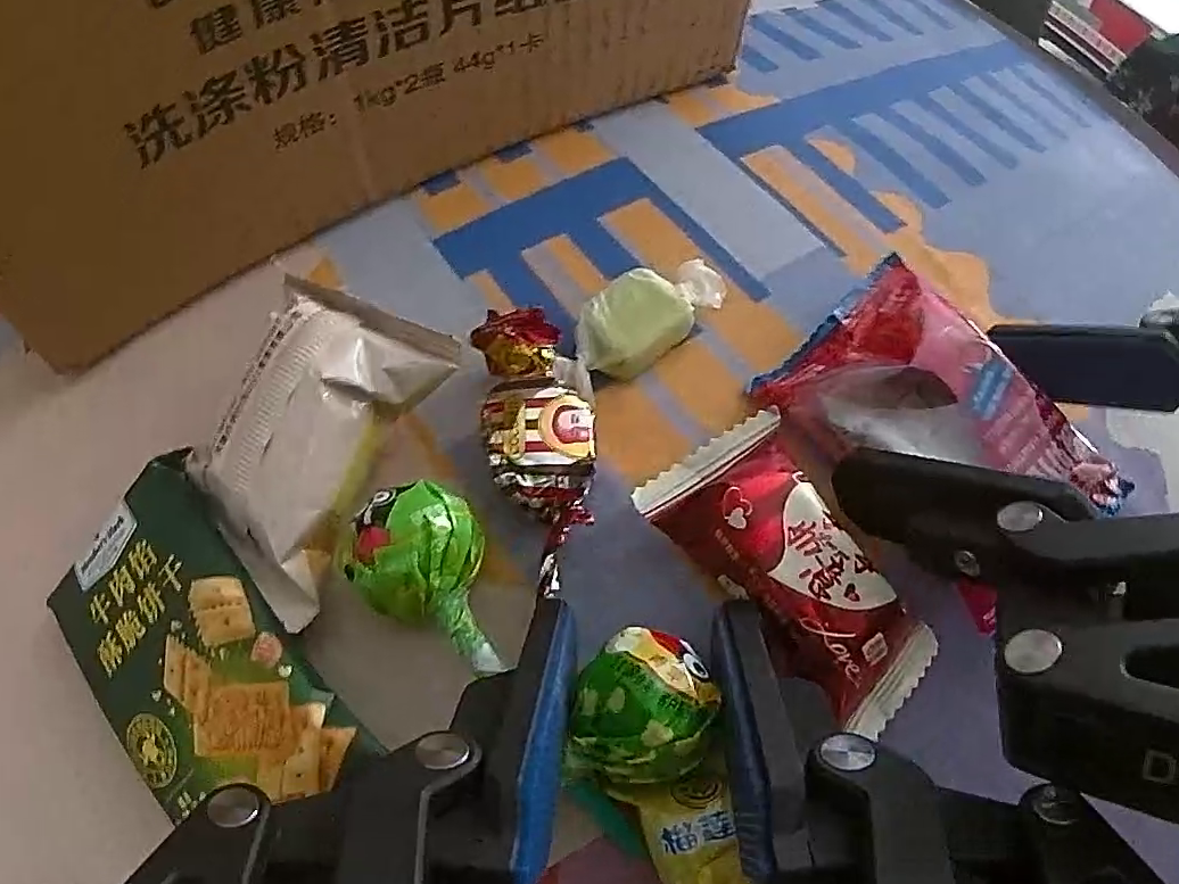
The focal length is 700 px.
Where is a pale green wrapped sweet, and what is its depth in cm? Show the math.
Pixel: (635, 339)
Opposite edges: (618, 276), (674, 348)
Apparent size = √((674 - 618)² + (348 - 276)²) = 91 px
True size ≈ 2.1 cm
Depth = focal length × true size / apparent size = 700 × 2.1 / 91 = 16.2 cm
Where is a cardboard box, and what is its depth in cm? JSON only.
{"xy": [334, 3], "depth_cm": 11.7}
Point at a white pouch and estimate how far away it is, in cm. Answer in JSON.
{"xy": [314, 428], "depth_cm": 11.9}
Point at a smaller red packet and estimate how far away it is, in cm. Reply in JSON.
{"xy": [783, 570], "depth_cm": 11.7}
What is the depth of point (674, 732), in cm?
10.1
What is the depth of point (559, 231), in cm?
17.7
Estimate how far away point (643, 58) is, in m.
0.185
